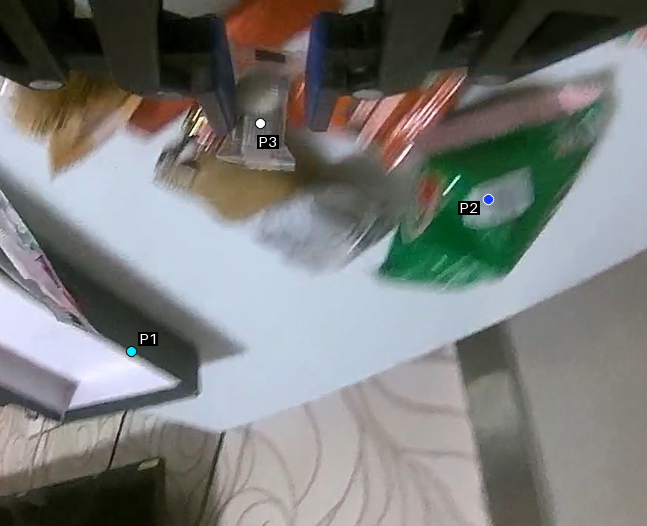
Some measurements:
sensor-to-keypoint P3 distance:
0.151 metres.
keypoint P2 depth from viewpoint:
0.233 metres.
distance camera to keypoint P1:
0.369 metres.
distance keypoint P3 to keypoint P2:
0.121 metres.
